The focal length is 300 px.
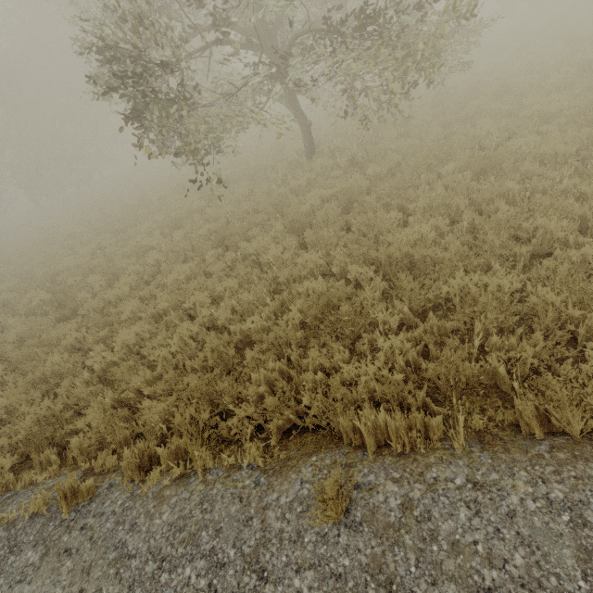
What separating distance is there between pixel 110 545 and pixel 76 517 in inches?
27.8

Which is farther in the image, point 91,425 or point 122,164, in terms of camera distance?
point 122,164

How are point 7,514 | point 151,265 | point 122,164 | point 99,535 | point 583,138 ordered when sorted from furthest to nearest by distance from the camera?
point 122,164, point 151,265, point 583,138, point 7,514, point 99,535

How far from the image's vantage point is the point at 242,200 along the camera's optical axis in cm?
1136

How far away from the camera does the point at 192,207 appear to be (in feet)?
39.6

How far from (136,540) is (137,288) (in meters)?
6.53

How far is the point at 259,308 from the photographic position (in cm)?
568

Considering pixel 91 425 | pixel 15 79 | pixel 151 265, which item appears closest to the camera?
pixel 91 425

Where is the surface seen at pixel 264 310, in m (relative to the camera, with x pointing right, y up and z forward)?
(-0.58, -0.26, 5.38)

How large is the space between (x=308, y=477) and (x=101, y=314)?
730 cm

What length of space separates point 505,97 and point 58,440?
15337 millimetres

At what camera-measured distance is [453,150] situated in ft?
26.3

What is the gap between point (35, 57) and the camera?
25.6 metres

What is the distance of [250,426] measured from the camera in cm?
374

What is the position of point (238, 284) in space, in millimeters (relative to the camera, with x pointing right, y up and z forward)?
(-1327, 265, 6793)

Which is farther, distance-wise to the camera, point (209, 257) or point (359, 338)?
point (209, 257)

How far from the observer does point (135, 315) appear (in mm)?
6914

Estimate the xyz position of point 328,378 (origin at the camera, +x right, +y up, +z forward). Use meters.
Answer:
(0.44, -1.13, 4.09)

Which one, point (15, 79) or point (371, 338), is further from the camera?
point (15, 79)

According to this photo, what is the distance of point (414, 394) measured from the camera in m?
3.69

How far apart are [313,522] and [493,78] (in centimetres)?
1773

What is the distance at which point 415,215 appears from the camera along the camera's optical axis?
6.55 meters
